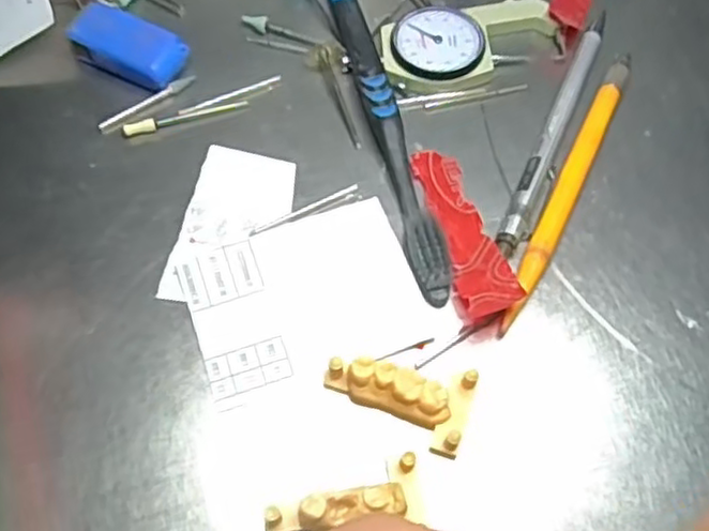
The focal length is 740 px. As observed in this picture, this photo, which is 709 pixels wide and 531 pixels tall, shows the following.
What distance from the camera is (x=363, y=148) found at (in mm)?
281

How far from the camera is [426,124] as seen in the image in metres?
0.287

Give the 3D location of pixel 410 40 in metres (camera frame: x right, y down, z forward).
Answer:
(0.022, -0.090, 0.295)

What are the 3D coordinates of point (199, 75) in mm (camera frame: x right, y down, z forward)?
(-63, -77, 298)

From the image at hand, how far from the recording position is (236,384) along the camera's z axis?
0.237 metres

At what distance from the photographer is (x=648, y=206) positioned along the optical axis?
0.892 feet

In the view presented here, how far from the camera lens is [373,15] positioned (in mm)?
315

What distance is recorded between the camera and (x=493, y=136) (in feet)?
0.935

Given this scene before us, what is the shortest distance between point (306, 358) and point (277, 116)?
0.336 ft

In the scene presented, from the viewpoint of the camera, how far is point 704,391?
9.38 inches

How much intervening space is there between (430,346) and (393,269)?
30 millimetres

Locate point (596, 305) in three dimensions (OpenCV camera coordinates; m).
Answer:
(0.083, 0.014, 0.253)

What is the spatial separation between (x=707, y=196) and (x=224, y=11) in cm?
20.9

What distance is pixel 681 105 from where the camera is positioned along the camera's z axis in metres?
0.293

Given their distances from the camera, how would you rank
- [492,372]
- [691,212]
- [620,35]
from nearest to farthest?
[492,372] → [691,212] → [620,35]

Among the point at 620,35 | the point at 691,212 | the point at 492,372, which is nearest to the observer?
the point at 492,372

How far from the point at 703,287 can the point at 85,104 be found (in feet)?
0.794

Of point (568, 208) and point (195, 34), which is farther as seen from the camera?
point (195, 34)

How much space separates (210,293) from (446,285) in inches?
3.14

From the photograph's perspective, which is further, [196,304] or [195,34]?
[195,34]

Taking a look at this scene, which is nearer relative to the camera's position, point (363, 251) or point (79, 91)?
point (363, 251)

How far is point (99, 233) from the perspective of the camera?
26.6 centimetres

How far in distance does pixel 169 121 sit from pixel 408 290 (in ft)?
0.381
